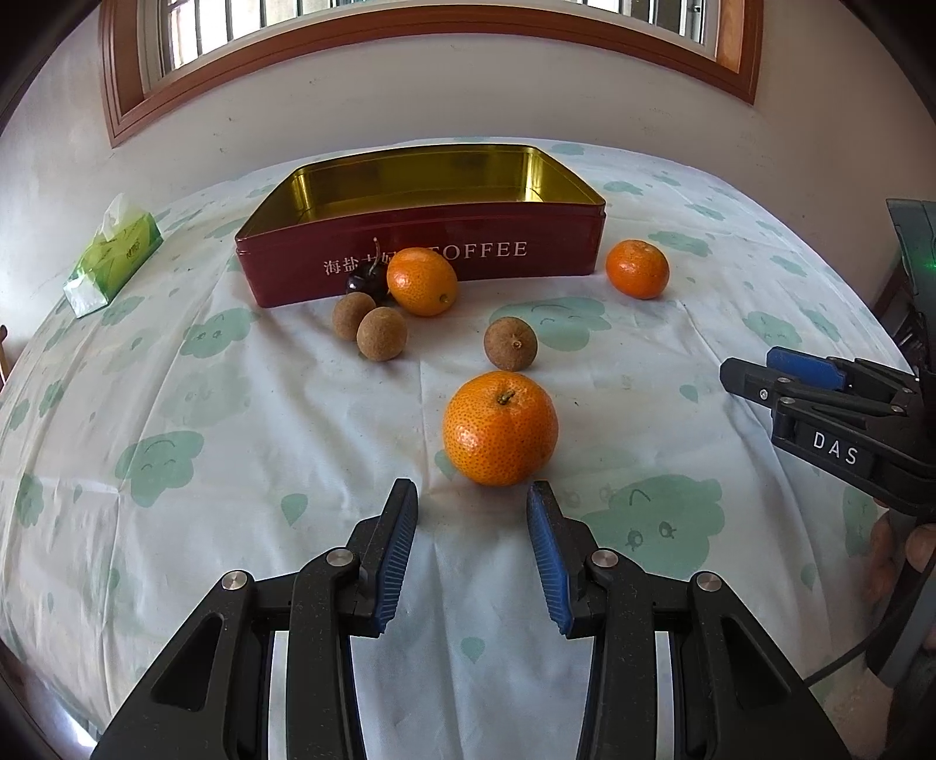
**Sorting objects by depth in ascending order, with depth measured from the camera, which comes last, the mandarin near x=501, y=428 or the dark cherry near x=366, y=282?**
the dark cherry

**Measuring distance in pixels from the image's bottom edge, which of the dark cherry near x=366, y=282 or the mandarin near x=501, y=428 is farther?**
the dark cherry

